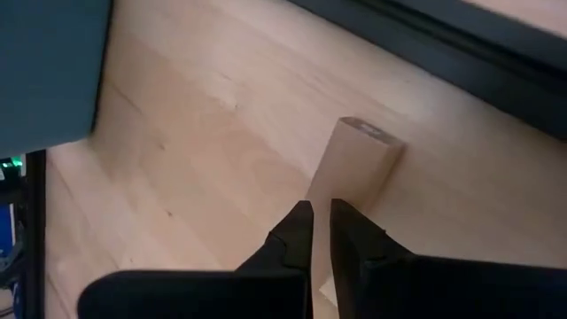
Camera distance of the spot at (329, 286)? No need to be exact. Answer: It's about 138 millimeters away.
Find the distance between the spot at (107, 42) and the spot at (142, 67). No need to be exact. Answer: My estimate is 54 millimeters.
What's the depth of the spot at (431, 151) in this frame? No need to be exact. Answer: The depth is 100 millimeters.
please estimate depth for the spot at (249, 96)
No need to be exact. Answer: Approximately 146 millimeters.
camera to the spot at (297, 189) distance pls
No need to be exact. Answer: 139 millimeters, roughly.
What distance separates the spot at (190, 134) from the spot at (249, 96)? No need to be exact. Answer: Roughly 58 millimeters.
